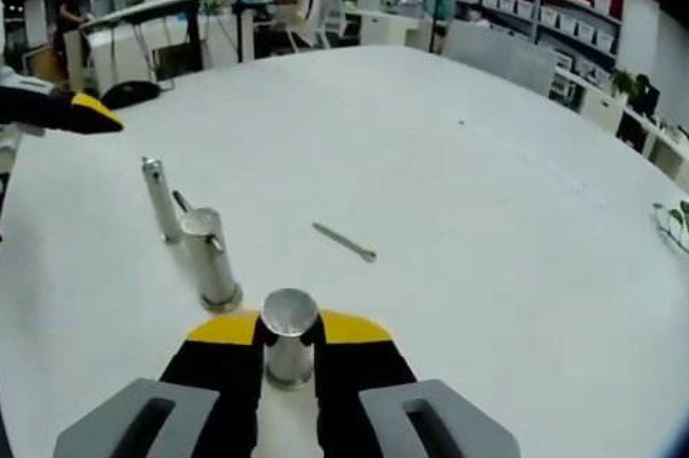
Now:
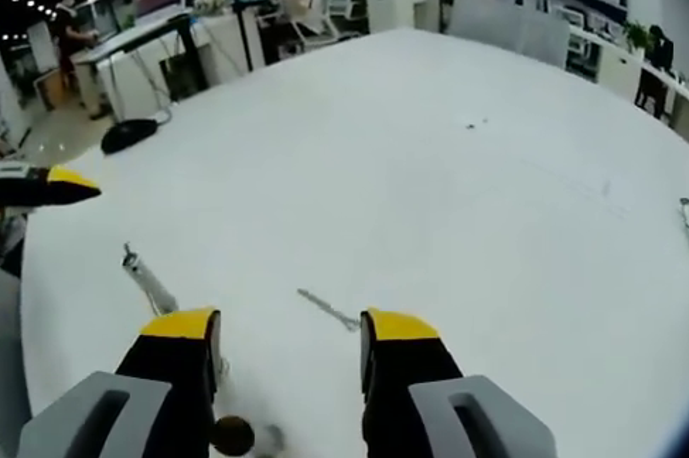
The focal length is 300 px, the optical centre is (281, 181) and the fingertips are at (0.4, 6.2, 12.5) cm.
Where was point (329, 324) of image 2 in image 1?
[345, 254]
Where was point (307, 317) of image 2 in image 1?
[323, 247]
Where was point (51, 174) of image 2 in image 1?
[76, 98]
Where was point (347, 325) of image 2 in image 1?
[364, 257]
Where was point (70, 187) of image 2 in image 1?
[92, 115]
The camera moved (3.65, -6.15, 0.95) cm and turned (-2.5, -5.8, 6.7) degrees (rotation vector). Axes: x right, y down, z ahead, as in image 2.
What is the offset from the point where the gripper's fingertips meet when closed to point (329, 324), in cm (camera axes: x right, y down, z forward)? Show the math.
In image 1: (345, 254)
Lens distortion: too large to triangulate
Estimated depth ≈ 18.5 cm
Right of the camera ≈ 3.3 cm
Down from the camera ≈ 9.7 cm
From the fingertips = (right, down, depth) − fingertips = (3.3, 9.7, 18.5) − (0.4, 6.2, 12.5) = (2.9, 3.5, 6.0) cm
Would the fingertips close on that exact spot? no
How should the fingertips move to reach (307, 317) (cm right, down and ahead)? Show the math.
In image 1: (323, 247)
Lens distortion: too large to triangulate
Estimated depth ≈ 19.2 cm
Right of the camera ≈ 1.8 cm
Down from the camera ≈ 9.4 cm
From the fingertips = (right, down, depth) − fingertips = (1.8, 9.4, 19.2) − (0.4, 6.2, 12.5) = (1.4, 3.2, 6.7) cm
Would the fingertips close on that exact spot? no
